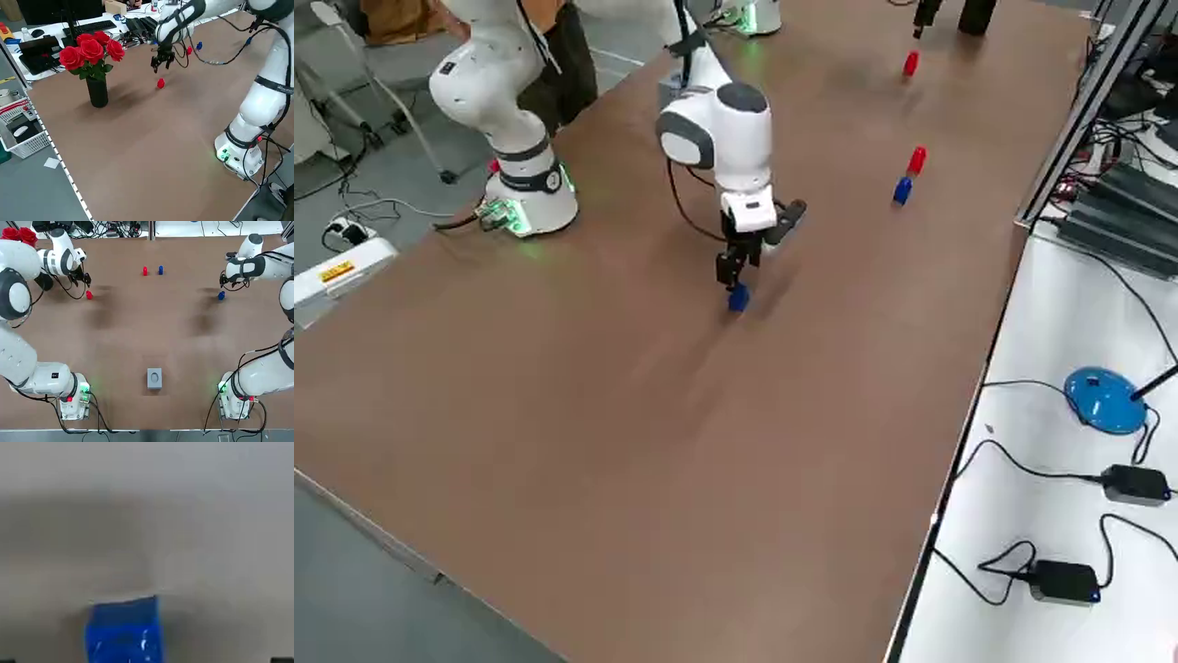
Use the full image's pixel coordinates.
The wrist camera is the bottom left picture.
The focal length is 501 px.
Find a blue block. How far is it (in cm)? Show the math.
Position in the image: (124, 654)
Edge pixels: (88, 660), (163, 652)
Size in pixels = √((163 − 88)² + (660 − 652)²) = 75 px
Physical size ≈ 3.0 cm
Depth = focal length × physical size / size in pixels = 501 × 3.0 / 75 = 20.0 cm
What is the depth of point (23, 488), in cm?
22.9
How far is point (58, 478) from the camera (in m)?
0.23
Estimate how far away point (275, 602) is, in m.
0.24
